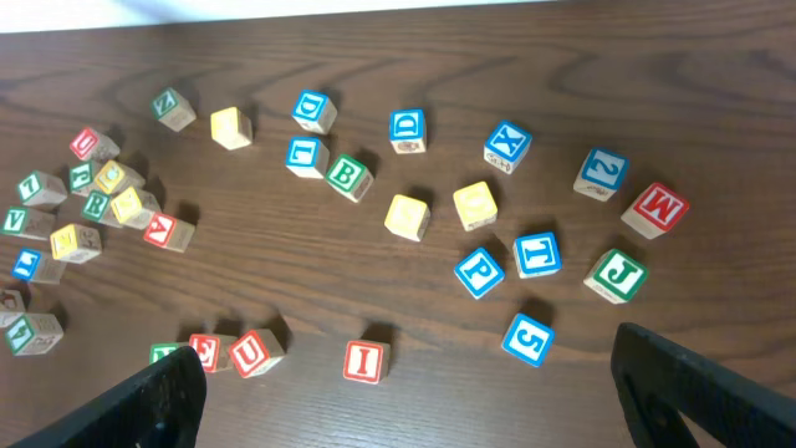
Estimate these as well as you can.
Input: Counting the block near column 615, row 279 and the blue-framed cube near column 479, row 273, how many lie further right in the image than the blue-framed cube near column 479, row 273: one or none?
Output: one
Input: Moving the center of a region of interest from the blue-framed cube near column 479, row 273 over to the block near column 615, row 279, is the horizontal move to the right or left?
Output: right
